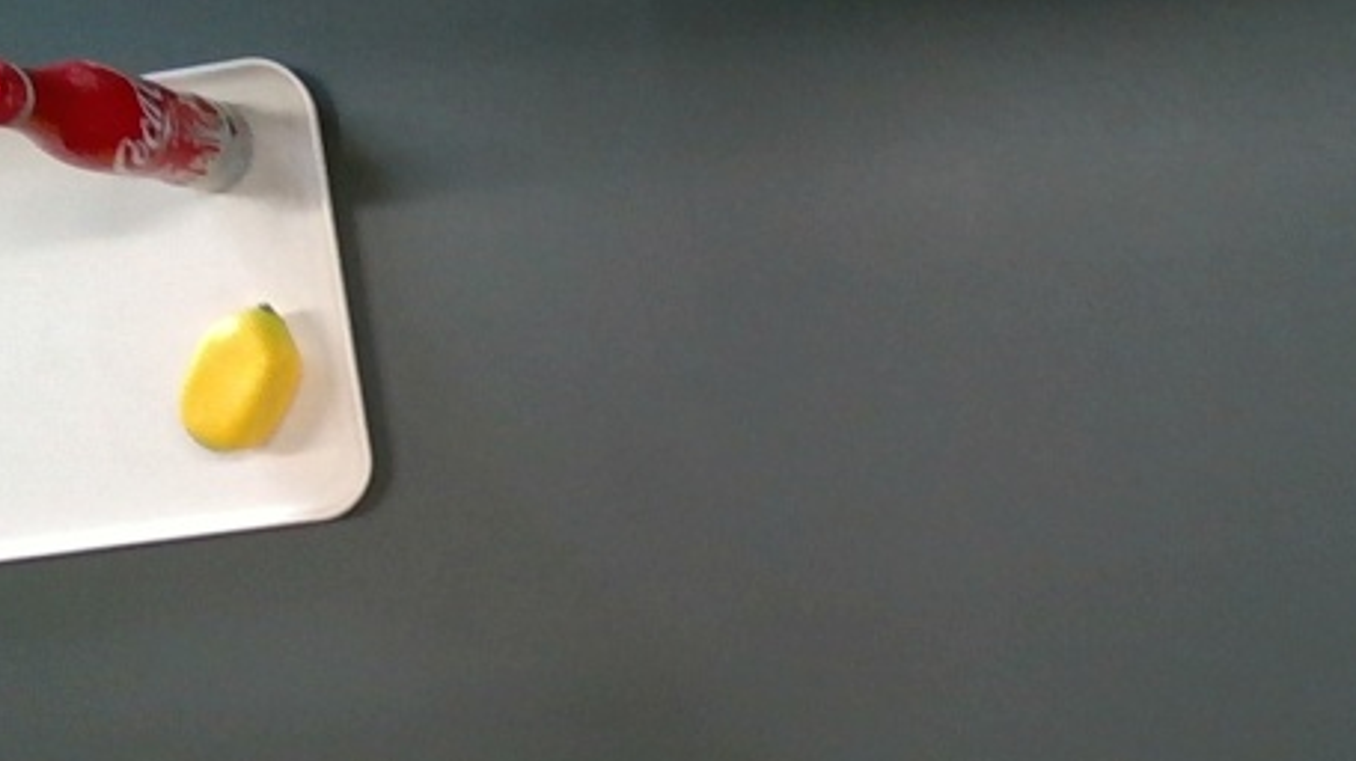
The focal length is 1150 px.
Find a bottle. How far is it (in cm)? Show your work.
Position in the image: (108, 120)
Endpoints: (76, 166), (107, 70)
Apparent size = √((107 - 76)² + (166 - 70)²) = 101 px
Actual size ≈ 4.8 cm
Distance from the camera = focal length · actual size / apparent size = 1150 · 4.8 / 101 = 54.7 cm
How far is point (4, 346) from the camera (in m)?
0.671
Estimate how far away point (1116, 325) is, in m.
0.649
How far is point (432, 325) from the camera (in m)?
0.661
